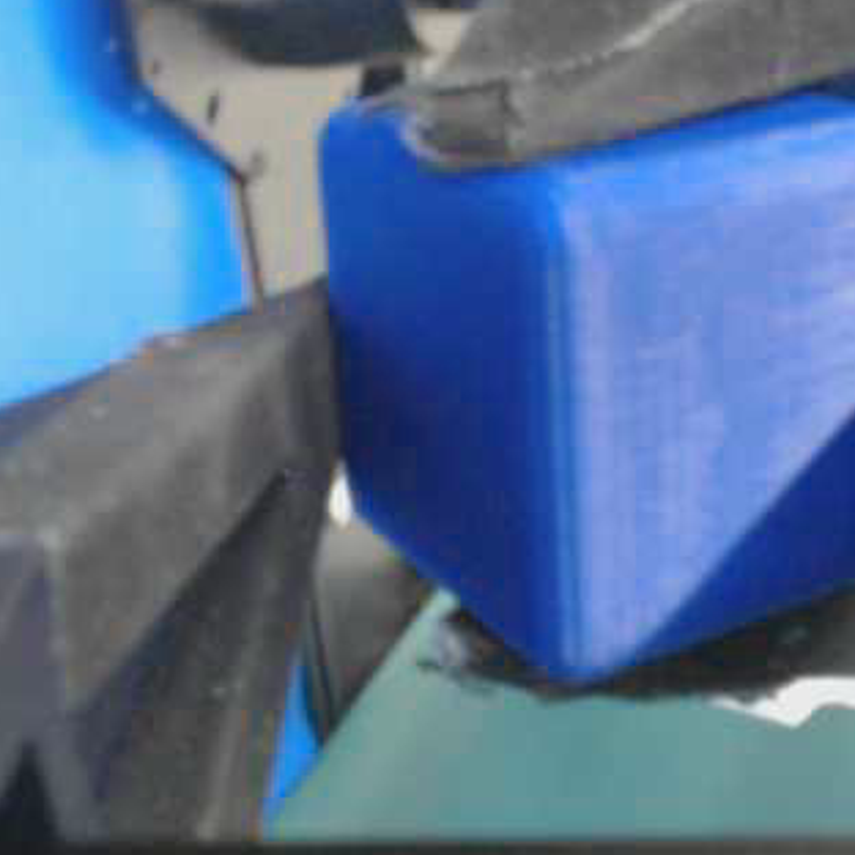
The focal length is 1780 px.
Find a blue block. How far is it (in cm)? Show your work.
Pixel: (631, 363)
Edges: (626, 142), (639, 657)
Apparent size = √((639 - 626)² + (657 - 142)²) = 515 px
Actual size ≈ 3.6 cm
Distance = focal length · actual size / apparent size = 1780 · 3.6 / 515 = 12.4 cm
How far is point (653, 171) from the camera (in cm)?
11.7
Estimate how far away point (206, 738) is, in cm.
12.0
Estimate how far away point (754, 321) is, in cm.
12.3
